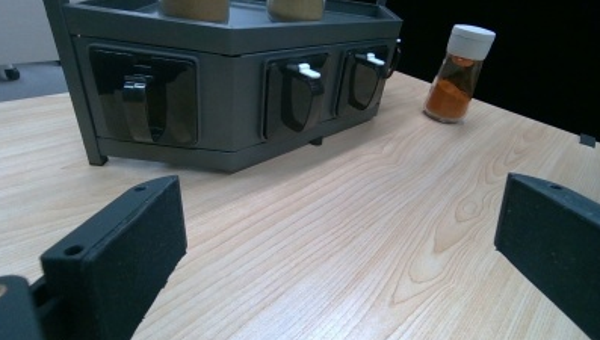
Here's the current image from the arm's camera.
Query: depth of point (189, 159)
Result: 36.0 cm
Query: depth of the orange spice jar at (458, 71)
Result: 53.6 cm
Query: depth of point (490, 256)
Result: 30.1 cm
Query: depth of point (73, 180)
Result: 33.1 cm
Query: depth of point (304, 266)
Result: 27.0 cm
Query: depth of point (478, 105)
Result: 69.4 cm
